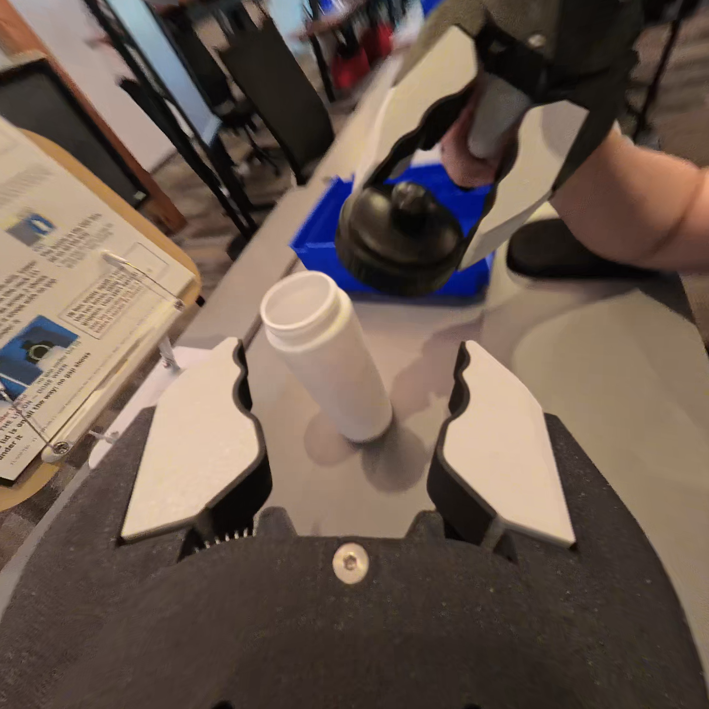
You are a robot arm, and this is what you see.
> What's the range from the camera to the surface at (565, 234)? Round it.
43 centimetres
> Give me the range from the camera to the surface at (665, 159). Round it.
29 centimetres
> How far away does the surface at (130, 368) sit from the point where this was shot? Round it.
33 centimetres
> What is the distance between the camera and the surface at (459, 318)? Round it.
42 centimetres
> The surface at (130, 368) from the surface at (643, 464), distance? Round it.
52 centimetres
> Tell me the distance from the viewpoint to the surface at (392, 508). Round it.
30 centimetres
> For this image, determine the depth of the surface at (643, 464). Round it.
27 centimetres
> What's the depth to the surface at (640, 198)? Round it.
29 centimetres
